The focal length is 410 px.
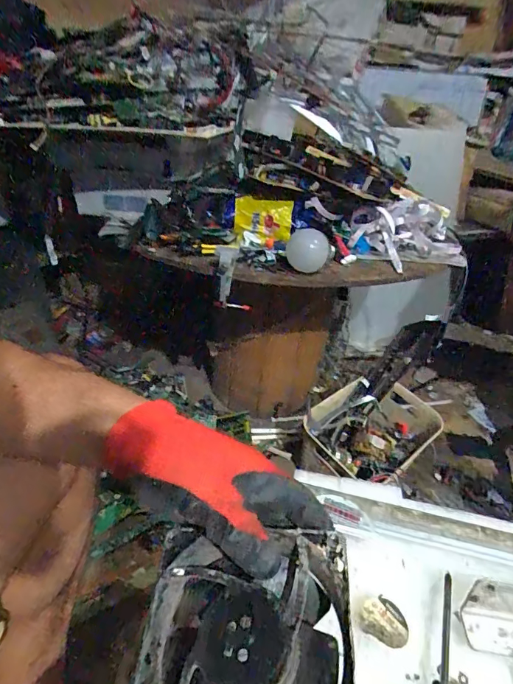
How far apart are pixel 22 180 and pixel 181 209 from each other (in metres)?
0.456

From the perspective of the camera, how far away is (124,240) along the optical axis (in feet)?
2.363

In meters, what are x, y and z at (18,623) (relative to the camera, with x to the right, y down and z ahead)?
(-0.240, 0.283, 0.414)

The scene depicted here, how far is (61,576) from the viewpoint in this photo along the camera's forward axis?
420mm

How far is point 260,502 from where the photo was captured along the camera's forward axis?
27.5cm

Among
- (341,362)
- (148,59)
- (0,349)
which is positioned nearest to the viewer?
(0,349)

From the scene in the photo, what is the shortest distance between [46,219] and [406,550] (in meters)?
0.989

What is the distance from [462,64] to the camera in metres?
1.732

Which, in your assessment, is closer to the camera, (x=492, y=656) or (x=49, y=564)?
(x=492, y=656)

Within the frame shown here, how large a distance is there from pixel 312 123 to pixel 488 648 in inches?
32.31

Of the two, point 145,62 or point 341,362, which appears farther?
point 341,362

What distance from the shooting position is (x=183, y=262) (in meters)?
0.641

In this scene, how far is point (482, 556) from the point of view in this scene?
451mm

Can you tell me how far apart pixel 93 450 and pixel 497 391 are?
121.0cm

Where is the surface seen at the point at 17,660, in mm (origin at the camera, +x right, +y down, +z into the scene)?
(-246, 327, 424)

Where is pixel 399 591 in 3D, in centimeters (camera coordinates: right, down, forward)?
(14.0, 24.5, 40.5)

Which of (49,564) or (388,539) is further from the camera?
(388,539)

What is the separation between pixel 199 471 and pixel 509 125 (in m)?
2.258

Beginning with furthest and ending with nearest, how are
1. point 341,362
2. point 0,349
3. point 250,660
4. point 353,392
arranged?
point 341,362 > point 353,392 > point 0,349 > point 250,660

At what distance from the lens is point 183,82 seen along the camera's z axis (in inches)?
26.25

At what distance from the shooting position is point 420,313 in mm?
1467

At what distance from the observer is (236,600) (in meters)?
0.244

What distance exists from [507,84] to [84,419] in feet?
7.638
